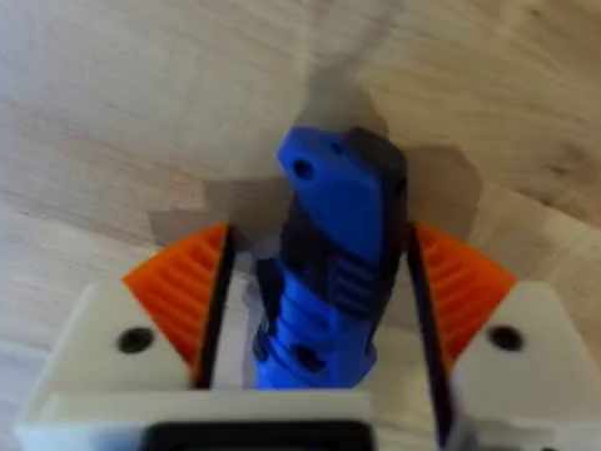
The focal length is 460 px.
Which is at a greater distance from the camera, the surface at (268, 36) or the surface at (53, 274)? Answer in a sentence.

Between the surface at (268, 36) and the surface at (53, 274), the object deeper in the scene is the surface at (53, 274).

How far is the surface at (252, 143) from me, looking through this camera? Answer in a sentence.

The photo places the surface at (252, 143) at a depth of 17 cm.

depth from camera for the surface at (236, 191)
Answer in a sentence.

The distance from the camera to the surface at (236, 191) is 18 cm.

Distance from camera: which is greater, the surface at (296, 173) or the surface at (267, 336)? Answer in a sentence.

For the surface at (296, 173) versus the surface at (267, 336), the deeper object is the surface at (267, 336).

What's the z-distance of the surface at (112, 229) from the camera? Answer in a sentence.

The surface at (112, 229) sits 20 cm from the camera.

